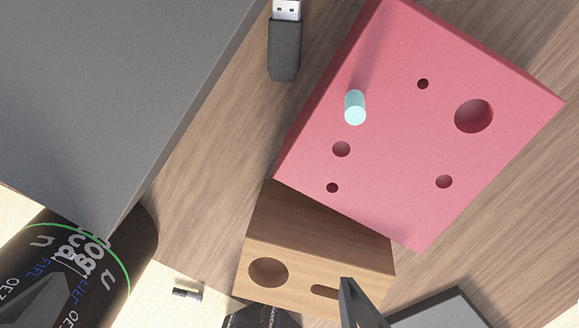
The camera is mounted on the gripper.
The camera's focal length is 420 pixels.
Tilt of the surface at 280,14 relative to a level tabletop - 0°
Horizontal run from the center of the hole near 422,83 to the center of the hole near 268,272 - 0.12 meters
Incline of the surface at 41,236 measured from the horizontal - 90°
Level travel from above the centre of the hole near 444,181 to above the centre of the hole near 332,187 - 0.05 meters
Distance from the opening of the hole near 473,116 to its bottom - 0.01 meters
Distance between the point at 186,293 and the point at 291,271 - 0.13 meters
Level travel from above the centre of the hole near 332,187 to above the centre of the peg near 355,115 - 0.05 meters
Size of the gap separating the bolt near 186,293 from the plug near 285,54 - 0.17 meters
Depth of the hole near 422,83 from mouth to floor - 0.01 meters
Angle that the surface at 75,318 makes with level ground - 90°
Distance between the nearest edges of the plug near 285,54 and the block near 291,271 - 0.07 meters
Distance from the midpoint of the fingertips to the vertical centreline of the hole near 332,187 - 0.04 meters
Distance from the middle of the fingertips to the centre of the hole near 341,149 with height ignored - 0.04 meters
